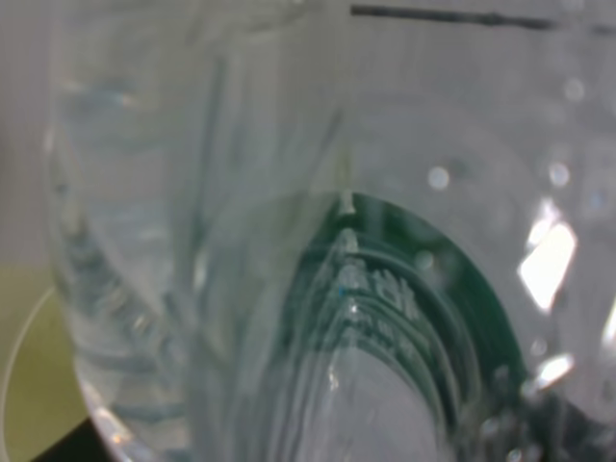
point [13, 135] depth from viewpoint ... 12.5 inches
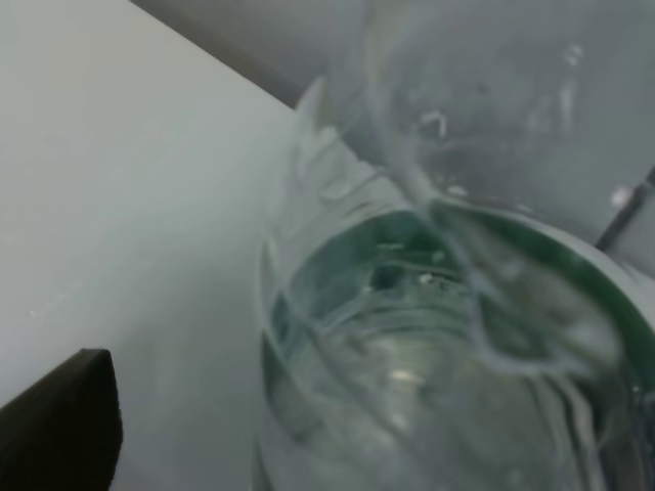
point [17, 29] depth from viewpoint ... 11.6 inches
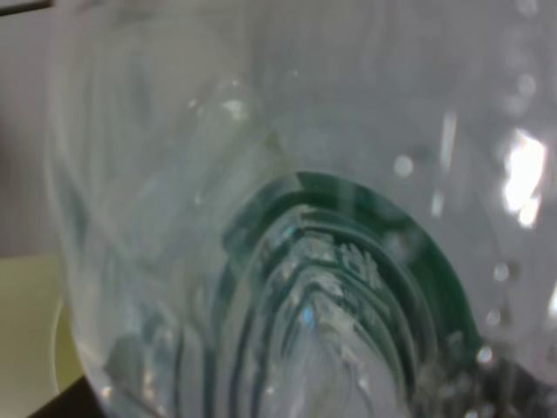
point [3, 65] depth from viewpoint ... 12.2 inches
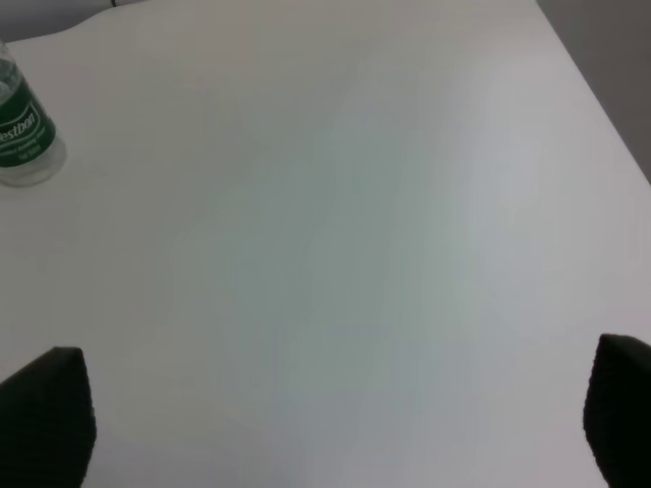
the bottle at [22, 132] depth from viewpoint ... 14.9 inches
